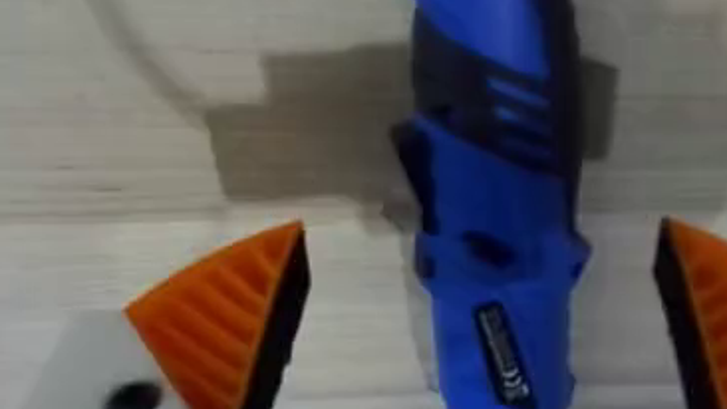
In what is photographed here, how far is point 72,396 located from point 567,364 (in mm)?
155

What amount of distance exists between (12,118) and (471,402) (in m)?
0.167

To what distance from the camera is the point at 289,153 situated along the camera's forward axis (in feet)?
0.778

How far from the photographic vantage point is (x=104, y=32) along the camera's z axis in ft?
0.714

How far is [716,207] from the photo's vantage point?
0.801 ft

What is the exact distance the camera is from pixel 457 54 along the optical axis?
0.181 m

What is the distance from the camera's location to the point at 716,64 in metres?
0.215

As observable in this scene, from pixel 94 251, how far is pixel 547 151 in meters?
0.158

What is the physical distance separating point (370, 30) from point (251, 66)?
0.037m

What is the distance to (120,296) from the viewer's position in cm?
27.2

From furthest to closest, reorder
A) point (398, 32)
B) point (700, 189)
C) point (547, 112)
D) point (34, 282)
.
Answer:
point (34, 282) → point (700, 189) → point (398, 32) → point (547, 112)

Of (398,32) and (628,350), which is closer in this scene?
(398,32)

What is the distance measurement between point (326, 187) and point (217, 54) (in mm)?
54

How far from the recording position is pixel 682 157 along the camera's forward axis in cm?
23.3

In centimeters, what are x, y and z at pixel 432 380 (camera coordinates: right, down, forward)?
(2.8, 7.1, 29.3)

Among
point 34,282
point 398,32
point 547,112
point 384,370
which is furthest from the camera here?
point 384,370

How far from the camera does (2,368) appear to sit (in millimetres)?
292

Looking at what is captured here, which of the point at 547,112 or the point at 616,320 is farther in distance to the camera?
the point at 616,320

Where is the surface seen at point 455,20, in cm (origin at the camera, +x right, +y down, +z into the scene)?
(2.3, -4.5, 17.6)

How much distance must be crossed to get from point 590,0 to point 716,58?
0.046m

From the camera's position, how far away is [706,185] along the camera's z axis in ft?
0.785

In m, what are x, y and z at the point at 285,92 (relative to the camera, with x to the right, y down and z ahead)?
(-0.023, -0.034, 0.226)

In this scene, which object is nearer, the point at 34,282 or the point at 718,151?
the point at 718,151
